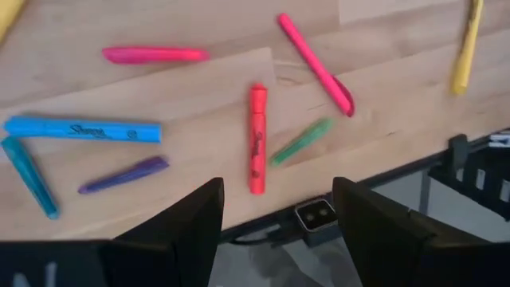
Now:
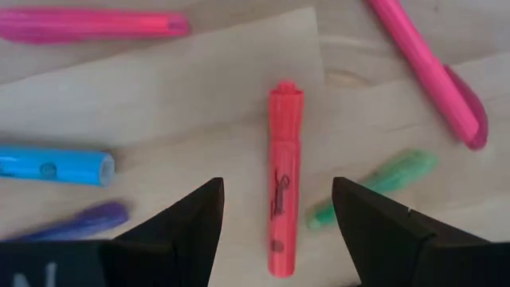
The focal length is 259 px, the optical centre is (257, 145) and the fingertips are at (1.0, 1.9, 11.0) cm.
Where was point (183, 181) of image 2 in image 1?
[201, 140]
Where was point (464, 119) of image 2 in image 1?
[343, 102]
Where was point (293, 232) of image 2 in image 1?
[264, 165]
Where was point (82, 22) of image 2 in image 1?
[154, 53]
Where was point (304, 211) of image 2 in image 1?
[269, 155]
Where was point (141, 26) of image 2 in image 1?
[186, 56]
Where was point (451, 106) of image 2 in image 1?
[336, 95]
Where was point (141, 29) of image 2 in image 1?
[185, 57]
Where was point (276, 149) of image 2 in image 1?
[254, 118]
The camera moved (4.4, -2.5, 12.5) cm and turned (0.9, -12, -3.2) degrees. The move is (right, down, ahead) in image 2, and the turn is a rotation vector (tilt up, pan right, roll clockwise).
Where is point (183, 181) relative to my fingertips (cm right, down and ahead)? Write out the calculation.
Same point in image 1: (201, 140)
Lens distortion: small
Corrected for the turn = (201, 140) rotated by (-0.9, 12, 3.2) degrees = (256, 143)
Parallax in x = 256 - 183 = 73 px
Pixels from centre = 256 - 257 = -1 px
Depth = (focal length · move right - pixels from centre · move ahead) / parallax = (259 · 4.4 - (-1) · 12.5) / 73 = (1139.6 - (-12.5)) / 73 = 1152.1 / 73 = 15.8 cm
Right of the camera = (x - centre x) · depth / focal length = (183 - 257) · 15.8 / 259 = -4.5 cm
Down from the camera = (y - centre y) · depth / focal length = (181 - 145) · 15.8 / 259 = 2.2 cm
From the fingertips = (right, down, depth) - fingertips = (-4.5, 2.2, 15.8) - (1.0, 1.9, 11.0) = (-5.5, 0.3, 4.8) cm
Between the fingers? no
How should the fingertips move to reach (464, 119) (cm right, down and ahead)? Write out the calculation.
Same point in image 1: (343, 102)
Lens distortion: small
Corrected for the turn = (343, 102) rotated by (-0.9, 12, 3.2) degrees = (411, 109)
Parallax in x = 411 - 464 = -53 px
Pixels from centre = 411 - 257 = 154 px
Depth = (focal length · move right - pixels from centre · move ahead) / parallax = (259 · 4.4 - 154 · 12.5) / (-53) = (1139.6 - 1925) / (-53) = -785.4 / (-53) = 14.8 cm
Right of the camera ≈ 12.0 cm
Down from the camera ≈ -1.5 cm
From the fingertips = (right, down, depth) - fingertips = (12.0, -1.5, 14.8) - (1.0, 1.9, 11.0) = (11.0, -3.4, 3.8) cm
Between the fingers? no
